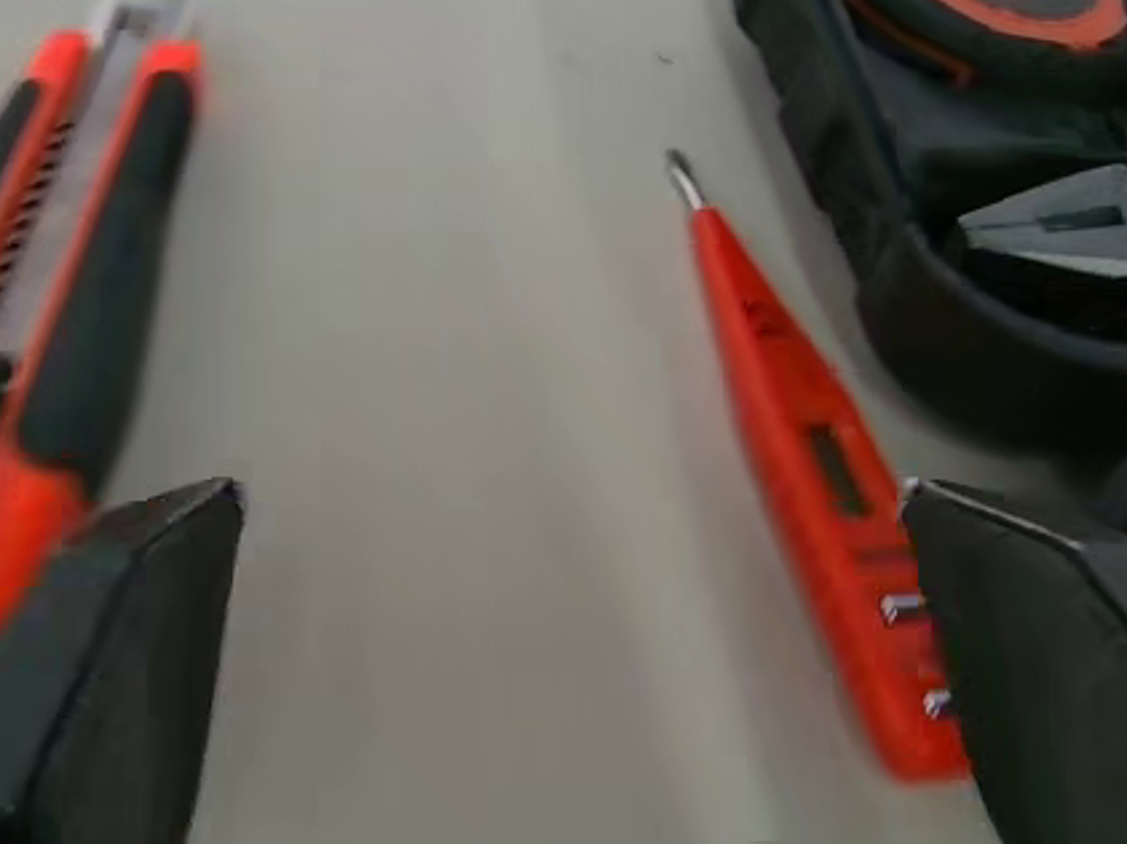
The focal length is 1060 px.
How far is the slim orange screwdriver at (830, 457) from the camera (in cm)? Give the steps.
Actual span: about 1.9 cm
Edges: (760, 482), (874, 442)
Span in the image = sqrt((874 - 760)^2 + (482 - 442)^2) = 121 px
Depth = focal length * actual span / span in the image = 1060 * 1.9 / 121 = 16.6 cm
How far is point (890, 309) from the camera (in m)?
0.17
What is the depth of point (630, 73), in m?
0.23
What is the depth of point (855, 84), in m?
0.19
